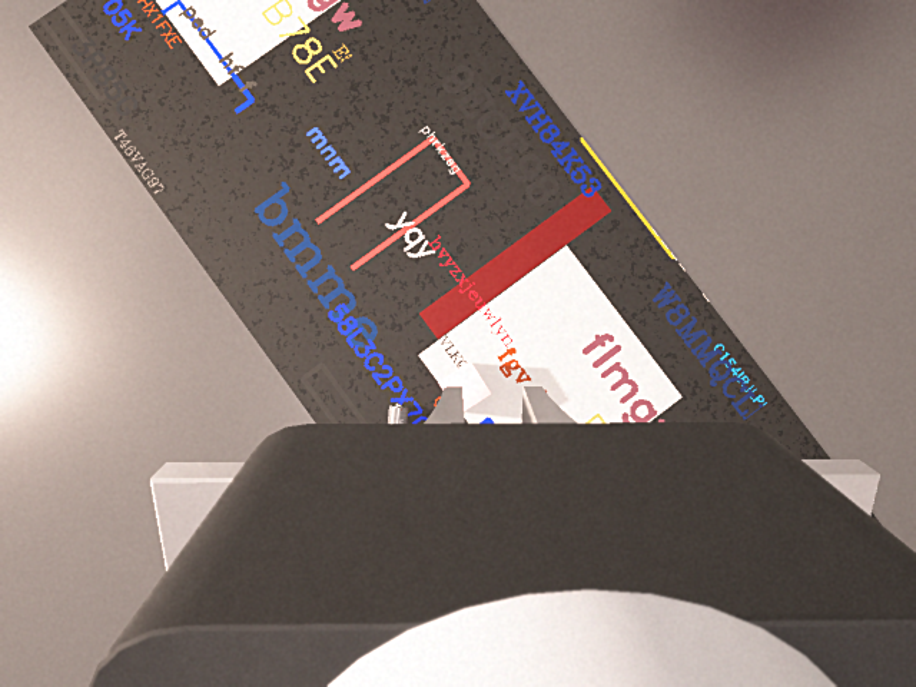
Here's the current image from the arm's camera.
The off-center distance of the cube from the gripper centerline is 0.2 cm to the left.
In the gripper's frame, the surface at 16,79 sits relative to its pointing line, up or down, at 10.9 cm up.
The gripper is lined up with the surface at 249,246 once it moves 12.2 cm to the left and 1.9 cm up.
